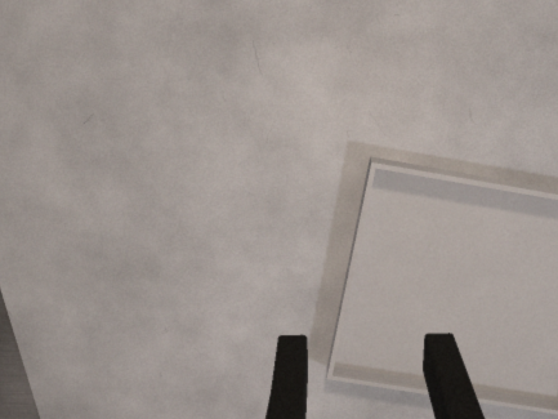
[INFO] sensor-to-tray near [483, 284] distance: 11.9 inches
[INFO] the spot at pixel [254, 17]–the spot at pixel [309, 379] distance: 8.5 inches
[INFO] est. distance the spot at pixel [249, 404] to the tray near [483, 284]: 6.5 inches
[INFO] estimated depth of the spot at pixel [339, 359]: 12.9 inches
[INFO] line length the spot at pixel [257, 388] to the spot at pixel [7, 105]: 8.5 inches
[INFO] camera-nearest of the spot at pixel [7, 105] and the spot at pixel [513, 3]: The spot at pixel [513, 3]
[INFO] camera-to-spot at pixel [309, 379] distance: 13.3 inches
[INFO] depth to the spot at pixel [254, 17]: 10.5 inches
